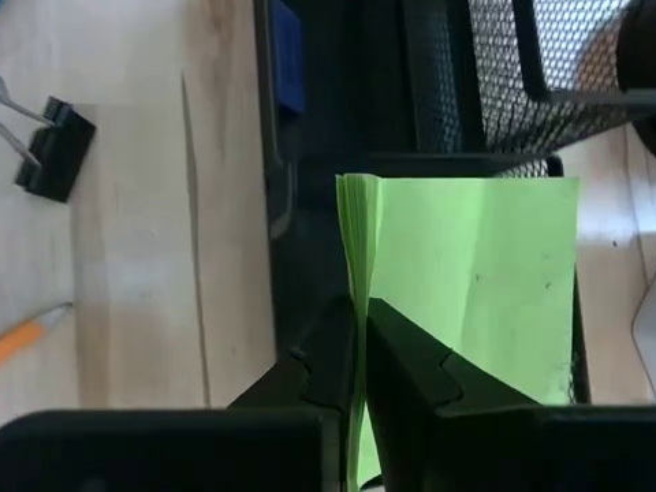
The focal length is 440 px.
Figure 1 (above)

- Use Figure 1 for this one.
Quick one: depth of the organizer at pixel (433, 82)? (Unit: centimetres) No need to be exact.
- About 21 cm.
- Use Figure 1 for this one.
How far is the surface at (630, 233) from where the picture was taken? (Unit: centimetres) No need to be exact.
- About 24 cm.
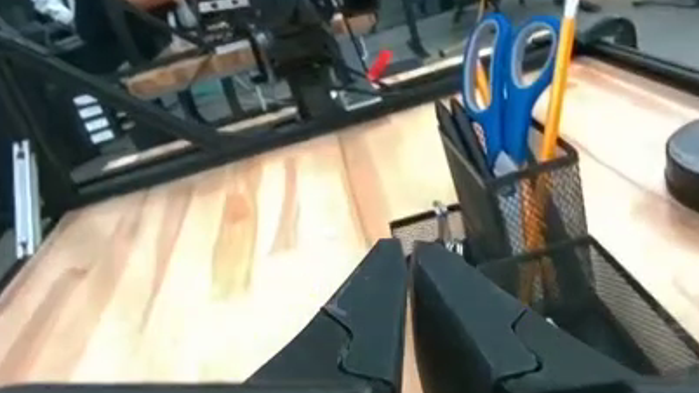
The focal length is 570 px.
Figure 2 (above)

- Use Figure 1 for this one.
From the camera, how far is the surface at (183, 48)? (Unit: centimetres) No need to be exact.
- About 18 cm.
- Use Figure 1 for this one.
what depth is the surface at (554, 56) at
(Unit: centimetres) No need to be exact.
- About 24 cm.
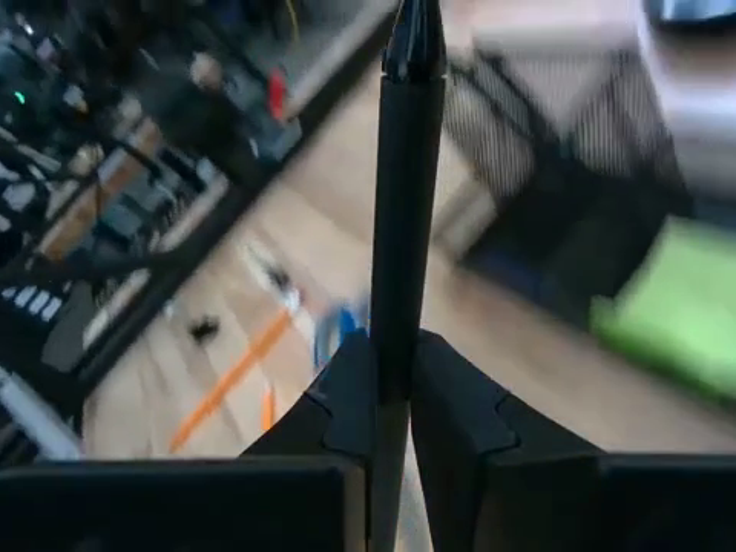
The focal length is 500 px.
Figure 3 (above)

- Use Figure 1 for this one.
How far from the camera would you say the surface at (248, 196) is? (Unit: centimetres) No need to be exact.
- About 18 cm.
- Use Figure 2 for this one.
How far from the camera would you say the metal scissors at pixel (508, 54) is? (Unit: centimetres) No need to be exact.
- About 35 cm.
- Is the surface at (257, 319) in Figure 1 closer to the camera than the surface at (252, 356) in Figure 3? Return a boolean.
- True
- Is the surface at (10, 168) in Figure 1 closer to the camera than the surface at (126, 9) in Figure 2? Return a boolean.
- True
